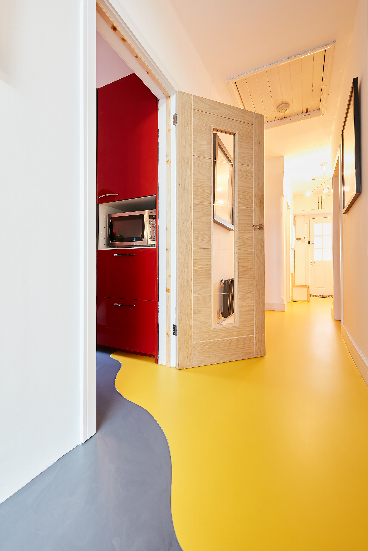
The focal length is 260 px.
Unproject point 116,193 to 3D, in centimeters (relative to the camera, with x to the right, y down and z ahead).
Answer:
(-55, -67, 213)

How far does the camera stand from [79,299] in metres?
1.00

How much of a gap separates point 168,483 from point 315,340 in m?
2.17

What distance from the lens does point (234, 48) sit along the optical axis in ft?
7.25

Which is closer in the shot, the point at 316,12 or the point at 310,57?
the point at 316,12

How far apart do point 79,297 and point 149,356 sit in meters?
1.24

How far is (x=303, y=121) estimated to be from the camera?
343cm

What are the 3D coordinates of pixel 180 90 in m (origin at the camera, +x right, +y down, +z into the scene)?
(-0.03, -1.31, 1.85)

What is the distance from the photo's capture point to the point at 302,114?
3254mm

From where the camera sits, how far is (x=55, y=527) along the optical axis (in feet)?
2.17

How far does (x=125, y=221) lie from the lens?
6.99 feet

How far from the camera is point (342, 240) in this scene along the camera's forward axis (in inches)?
108

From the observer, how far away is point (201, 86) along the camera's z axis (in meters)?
2.31

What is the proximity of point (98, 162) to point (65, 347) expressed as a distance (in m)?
1.82

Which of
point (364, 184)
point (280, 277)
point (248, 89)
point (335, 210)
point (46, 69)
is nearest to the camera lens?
point (46, 69)

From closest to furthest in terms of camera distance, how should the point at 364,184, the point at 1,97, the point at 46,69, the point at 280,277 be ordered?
1. the point at 1,97
2. the point at 46,69
3. the point at 364,184
4. the point at 280,277

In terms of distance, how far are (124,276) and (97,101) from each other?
159 centimetres

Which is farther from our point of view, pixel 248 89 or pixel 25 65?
pixel 248 89

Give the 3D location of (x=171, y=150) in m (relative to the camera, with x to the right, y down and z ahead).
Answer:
(-0.08, -0.87, 1.82)

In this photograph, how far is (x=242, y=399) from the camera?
4.42 ft

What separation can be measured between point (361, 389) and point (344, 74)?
9.31 ft

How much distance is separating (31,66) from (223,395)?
158 centimetres

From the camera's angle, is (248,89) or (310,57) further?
(248,89)
